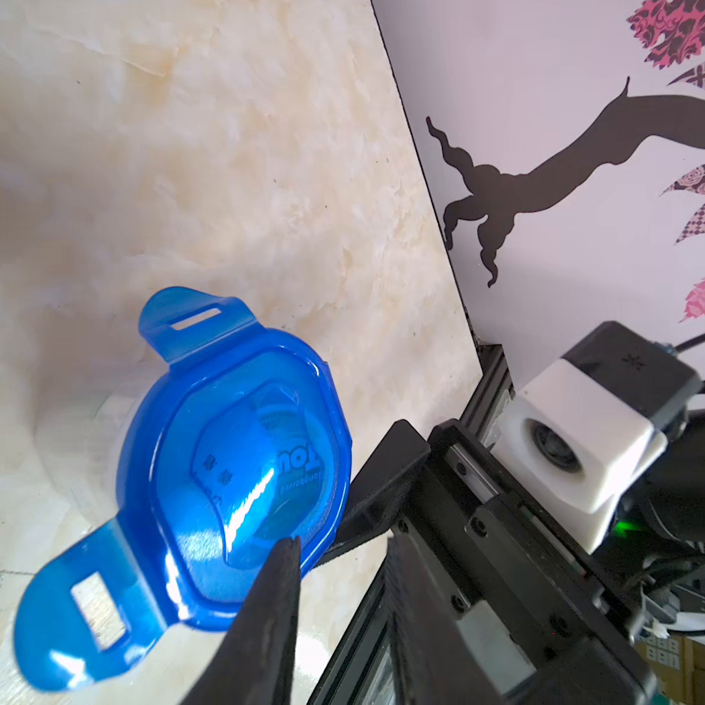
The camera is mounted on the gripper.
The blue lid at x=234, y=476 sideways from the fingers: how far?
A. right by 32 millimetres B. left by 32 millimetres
B. left by 32 millimetres
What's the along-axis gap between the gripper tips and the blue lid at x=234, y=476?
27 millimetres
